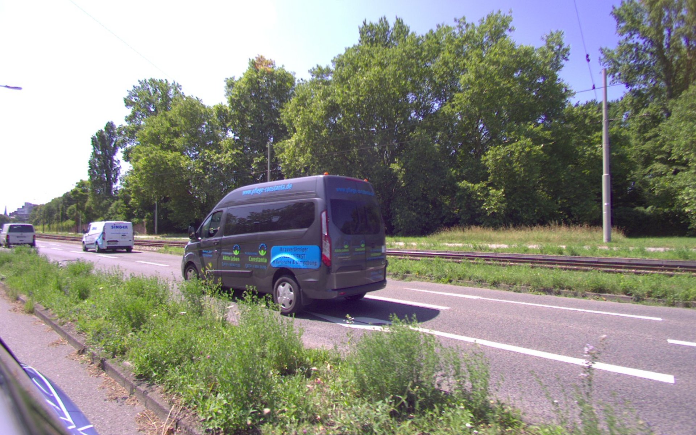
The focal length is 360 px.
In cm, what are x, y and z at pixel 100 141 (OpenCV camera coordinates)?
(-5104, -1524, 7639)

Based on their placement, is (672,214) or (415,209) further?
(672,214)

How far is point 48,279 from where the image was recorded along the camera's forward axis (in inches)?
321

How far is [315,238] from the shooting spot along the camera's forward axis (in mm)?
5654

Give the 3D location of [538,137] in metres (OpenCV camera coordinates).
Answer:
(17.77, -6.94, 32.88)

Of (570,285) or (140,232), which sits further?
(140,232)

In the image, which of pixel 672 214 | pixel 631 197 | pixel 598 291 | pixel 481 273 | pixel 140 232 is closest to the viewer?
pixel 598 291

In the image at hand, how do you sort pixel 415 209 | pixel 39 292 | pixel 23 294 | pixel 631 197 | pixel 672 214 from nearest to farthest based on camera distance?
pixel 415 209
pixel 39 292
pixel 23 294
pixel 672 214
pixel 631 197

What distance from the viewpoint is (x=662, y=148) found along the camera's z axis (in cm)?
3894

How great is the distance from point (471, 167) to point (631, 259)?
70.2 ft

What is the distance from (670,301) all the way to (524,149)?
25.3 m

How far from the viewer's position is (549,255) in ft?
51.7

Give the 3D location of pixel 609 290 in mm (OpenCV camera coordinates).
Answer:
(5956, 1622, 8067)

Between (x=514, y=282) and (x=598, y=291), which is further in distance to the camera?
(x=514, y=282)

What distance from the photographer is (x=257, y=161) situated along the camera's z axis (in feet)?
161

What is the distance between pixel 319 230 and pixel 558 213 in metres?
35.4

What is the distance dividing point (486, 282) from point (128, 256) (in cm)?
1964

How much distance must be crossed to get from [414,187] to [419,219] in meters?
0.52

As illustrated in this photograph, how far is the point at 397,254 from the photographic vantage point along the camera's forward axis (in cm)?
514

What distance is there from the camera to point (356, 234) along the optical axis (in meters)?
5.22

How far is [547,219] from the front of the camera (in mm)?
33345

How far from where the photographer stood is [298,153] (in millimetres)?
36911

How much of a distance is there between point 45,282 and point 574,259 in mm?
17070
